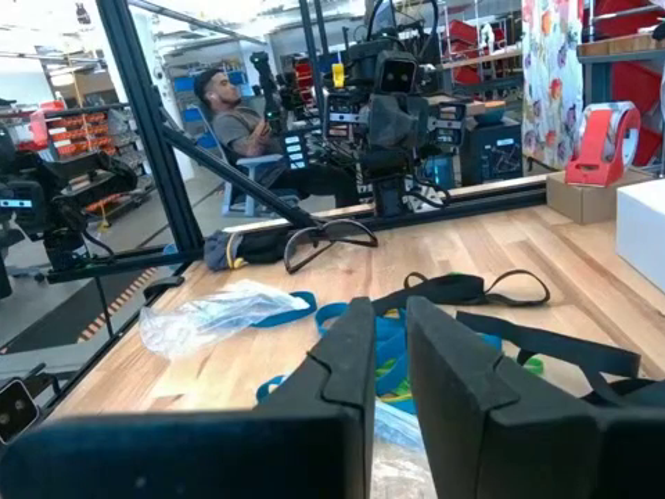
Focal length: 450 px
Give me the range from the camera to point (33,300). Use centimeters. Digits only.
314.3
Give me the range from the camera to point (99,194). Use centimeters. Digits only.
78.8
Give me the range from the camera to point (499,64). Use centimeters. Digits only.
387.5
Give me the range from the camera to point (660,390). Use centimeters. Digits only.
27.4
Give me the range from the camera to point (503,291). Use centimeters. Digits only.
48.2
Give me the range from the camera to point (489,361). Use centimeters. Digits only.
7.2
